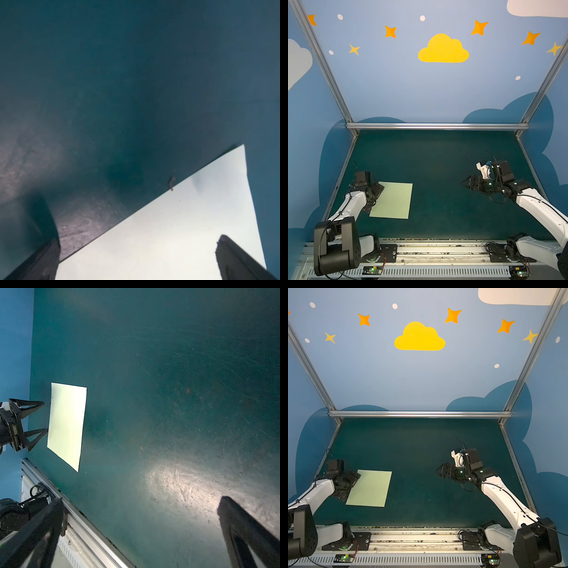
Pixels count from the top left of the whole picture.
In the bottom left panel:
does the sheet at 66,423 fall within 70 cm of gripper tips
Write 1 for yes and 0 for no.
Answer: 1
